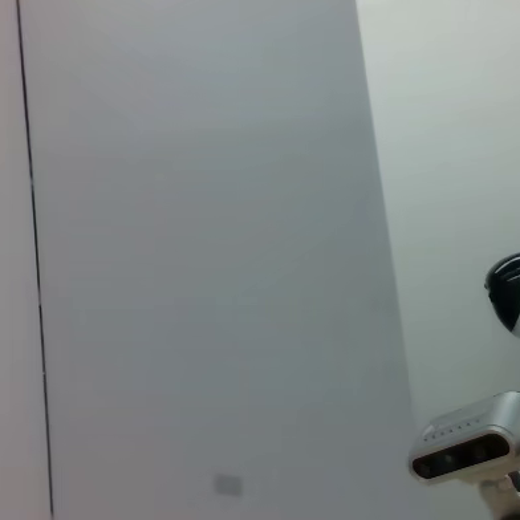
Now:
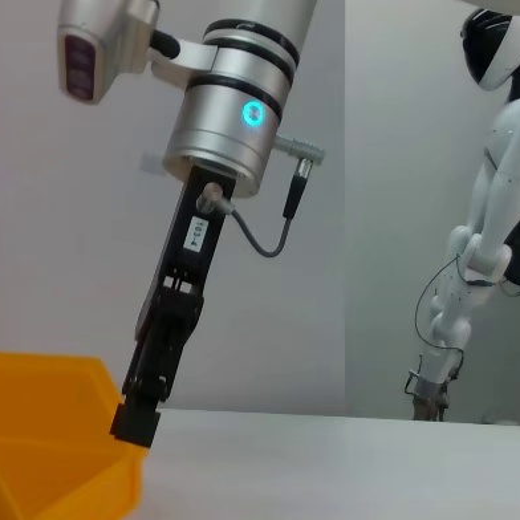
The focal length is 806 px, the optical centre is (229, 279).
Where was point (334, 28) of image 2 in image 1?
[394, 342]
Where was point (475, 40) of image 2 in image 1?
[501, 294]
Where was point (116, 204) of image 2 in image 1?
out of view
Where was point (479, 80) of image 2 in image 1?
[512, 330]
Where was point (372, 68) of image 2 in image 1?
[401, 321]
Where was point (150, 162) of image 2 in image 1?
[223, 485]
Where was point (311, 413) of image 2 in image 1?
out of view
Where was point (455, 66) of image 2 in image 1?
[483, 315]
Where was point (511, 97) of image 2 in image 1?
out of view
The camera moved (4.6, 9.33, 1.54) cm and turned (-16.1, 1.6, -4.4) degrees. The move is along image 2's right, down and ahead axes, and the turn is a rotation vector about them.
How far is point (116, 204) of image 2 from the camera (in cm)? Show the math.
In image 1: out of view, so can't triangulate
Estimated depth: about 86.5 cm
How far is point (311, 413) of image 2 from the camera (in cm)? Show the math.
In image 1: out of view, so can't triangulate
Estimated depth: about 84.8 cm
